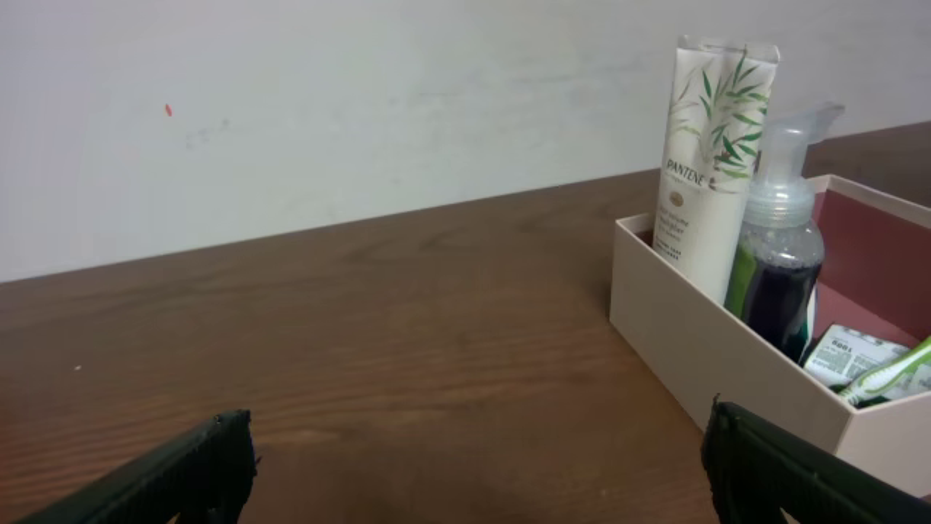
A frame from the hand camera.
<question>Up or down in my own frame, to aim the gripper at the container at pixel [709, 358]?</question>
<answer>down</answer>
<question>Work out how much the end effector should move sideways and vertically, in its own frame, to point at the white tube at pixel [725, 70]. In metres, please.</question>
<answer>right by 0.131 metres, then up by 0.055 metres</answer>
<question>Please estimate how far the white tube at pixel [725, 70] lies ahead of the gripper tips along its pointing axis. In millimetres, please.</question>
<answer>189 millimetres</answer>
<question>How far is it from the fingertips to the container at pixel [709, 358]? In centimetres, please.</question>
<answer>21.6 centimetres</answer>
